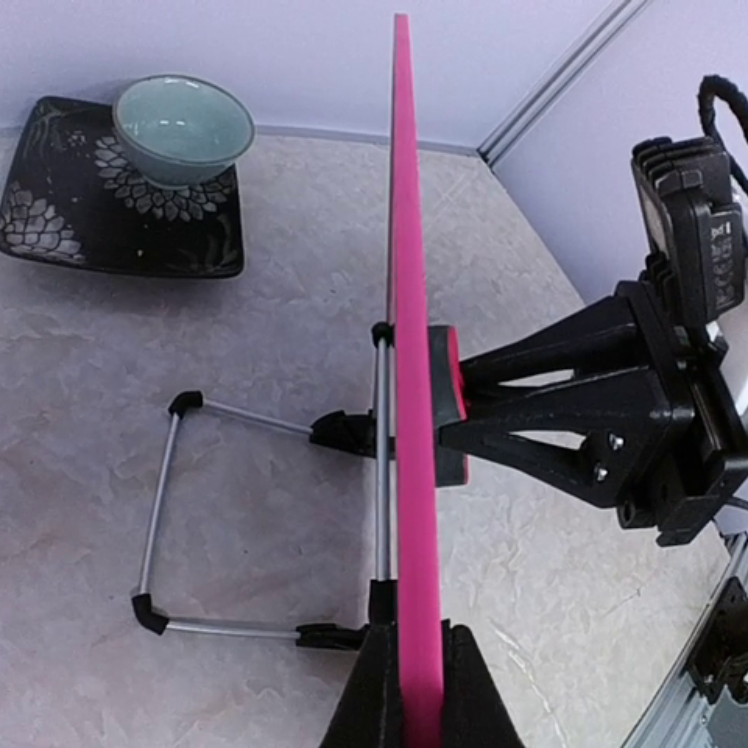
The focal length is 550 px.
**Question:** How far is the black patterned dish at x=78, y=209 beyond where the jaws currently end, along the gripper axis?
**Answer:** 31.2 centimeters.

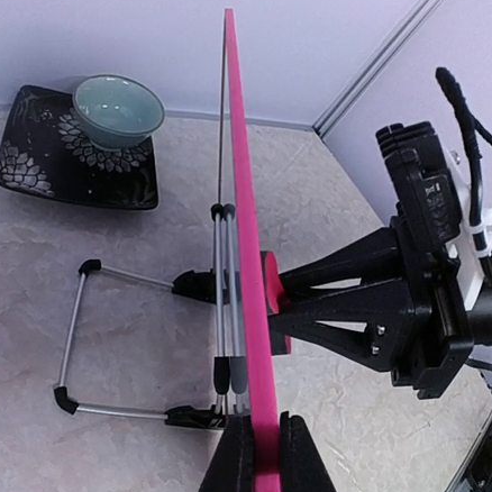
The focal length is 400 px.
**Question:** How far is the black patterned plate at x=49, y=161 beyond where the jaws currently end, along the gripper axis?
**Answer:** 35.1 centimeters.

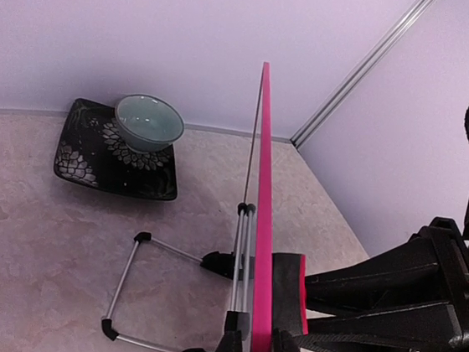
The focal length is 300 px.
**Question:** How far is the black floral plate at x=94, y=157 beyond where the jaws currently end, along the gripper axis?
**Answer:** 32.9 centimeters.

